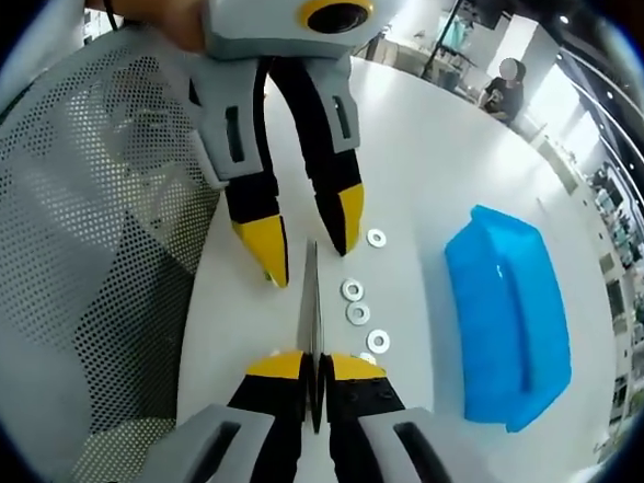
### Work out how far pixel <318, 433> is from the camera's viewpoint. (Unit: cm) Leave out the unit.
9.7

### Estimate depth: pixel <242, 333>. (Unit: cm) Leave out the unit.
12.2

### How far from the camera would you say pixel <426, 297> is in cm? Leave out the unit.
15.9

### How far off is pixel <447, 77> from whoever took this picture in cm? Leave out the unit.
154.6

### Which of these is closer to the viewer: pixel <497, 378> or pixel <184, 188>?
pixel <497, 378>

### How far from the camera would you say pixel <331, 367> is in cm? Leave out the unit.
9.4

